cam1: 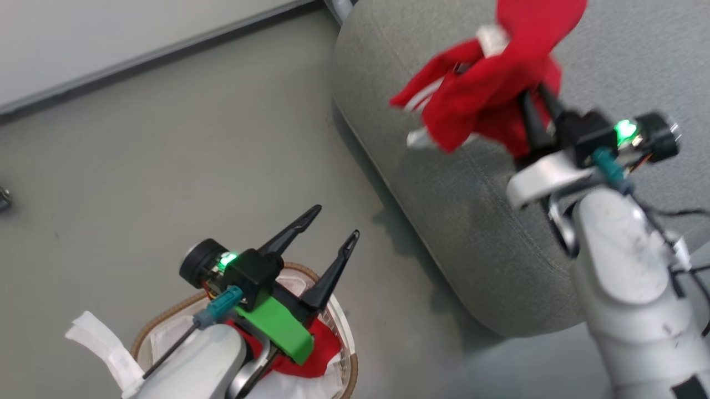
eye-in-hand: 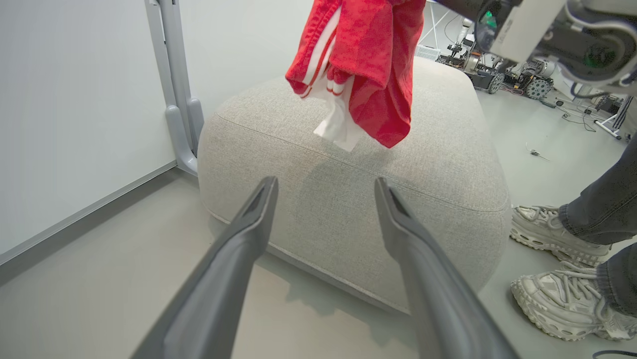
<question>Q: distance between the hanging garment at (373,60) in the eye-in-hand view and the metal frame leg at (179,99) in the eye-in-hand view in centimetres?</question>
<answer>That's roughly 62.1 cm.</answer>
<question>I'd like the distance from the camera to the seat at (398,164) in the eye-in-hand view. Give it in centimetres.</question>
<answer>Close to 35.5 cm.</answer>
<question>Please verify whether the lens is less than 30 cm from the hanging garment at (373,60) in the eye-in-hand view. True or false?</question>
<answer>True.</answer>
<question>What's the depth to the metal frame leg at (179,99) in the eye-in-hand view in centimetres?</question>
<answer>64.4 cm, roughly.</answer>
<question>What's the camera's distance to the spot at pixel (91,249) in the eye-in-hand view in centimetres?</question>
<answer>Approximately 51.6 cm.</answer>
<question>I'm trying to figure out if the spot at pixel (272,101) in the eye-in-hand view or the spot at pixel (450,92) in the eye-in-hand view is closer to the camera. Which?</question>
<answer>the spot at pixel (272,101) in the eye-in-hand view</answer>
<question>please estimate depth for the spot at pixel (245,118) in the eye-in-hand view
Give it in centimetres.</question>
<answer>It's roughly 42.0 cm from the lens.</answer>
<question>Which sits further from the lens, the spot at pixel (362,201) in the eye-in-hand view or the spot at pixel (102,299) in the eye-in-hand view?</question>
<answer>The spot at pixel (102,299) in the eye-in-hand view.</answer>
